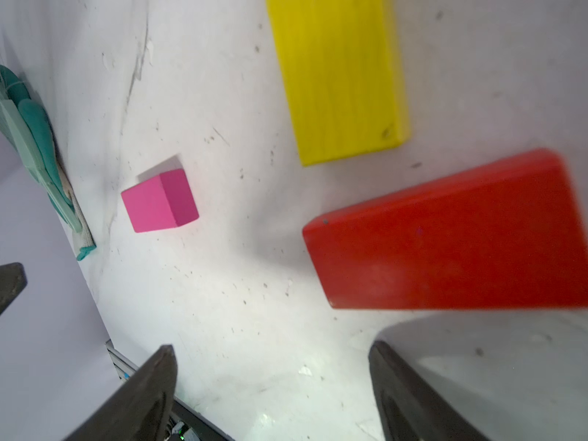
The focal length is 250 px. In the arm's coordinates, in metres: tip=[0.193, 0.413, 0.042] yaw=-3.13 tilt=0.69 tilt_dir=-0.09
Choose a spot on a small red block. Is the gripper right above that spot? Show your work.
Small red block: at (454, 236)
Spot straight below the gripper: (309, 316)
Error right in the picture ~ 0.043 m
Error up in the picture ~ 0.057 m
Picture right, in the arm's axes = (cos(yaw), sin(yaw)) = (cos(-3.13), sin(-3.13)) = (-1.000, -0.012)
Picture up, in the arm's axes = (-sin(yaw), cos(yaw)) = (0.012, -1.000)
Move = error right * picture right + error up * picture up = 0.043 * (-1.000, -0.012) + 0.057 * (0.012, -1.000) = (-0.042, -0.058) m
New position = tip + move = (0.193, 0.413) + (-0.042, -0.058) = (0.151, 0.355) m
Length of the move = sqrt((-0.042)**2 + (-0.058)**2) = 0.072 m
Lined up (within 0.02 m)? 0.072 >= 0.02, so no
